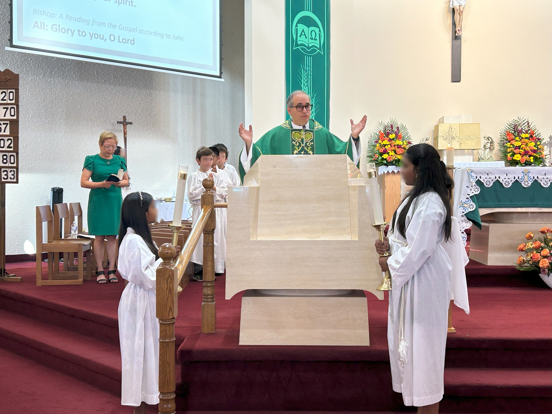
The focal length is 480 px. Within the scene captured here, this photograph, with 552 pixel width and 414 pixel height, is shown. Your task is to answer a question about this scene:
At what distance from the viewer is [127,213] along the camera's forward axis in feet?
8.98

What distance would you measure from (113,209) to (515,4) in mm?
7503

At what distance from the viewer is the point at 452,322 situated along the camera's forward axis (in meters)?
3.58

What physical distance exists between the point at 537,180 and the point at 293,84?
4023 millimetres

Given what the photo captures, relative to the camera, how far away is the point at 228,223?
2.95 meters

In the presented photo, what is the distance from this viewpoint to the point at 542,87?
824 cm

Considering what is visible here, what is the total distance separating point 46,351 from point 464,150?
6801mm

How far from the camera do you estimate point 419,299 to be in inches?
99.0

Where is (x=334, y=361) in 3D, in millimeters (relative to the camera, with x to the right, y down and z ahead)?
(360, 957, 2955)

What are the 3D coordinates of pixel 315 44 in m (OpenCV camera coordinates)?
(0.65, -2.67, 7.81)

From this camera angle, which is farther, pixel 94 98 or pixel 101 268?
pixel 94 98

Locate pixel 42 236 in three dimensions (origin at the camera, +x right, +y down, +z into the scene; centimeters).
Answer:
(-336, 42, 687)

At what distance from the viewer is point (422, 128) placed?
8.45 meters

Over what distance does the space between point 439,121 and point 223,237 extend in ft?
15.5

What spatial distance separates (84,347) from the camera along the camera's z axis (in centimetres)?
377

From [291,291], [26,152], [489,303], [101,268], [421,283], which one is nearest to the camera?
[421,283]

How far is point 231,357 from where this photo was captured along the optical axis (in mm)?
2943

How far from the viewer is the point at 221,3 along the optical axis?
8227mm

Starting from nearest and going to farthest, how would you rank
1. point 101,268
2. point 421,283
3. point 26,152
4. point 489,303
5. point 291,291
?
point 421,283
point 291,291
point 489,303
point 101,268
point 26,152

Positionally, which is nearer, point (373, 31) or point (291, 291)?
point (291, 291)

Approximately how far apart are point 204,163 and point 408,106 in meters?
4.73

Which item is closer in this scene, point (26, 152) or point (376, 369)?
point (376, 369)

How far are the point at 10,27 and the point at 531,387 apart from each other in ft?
22.7
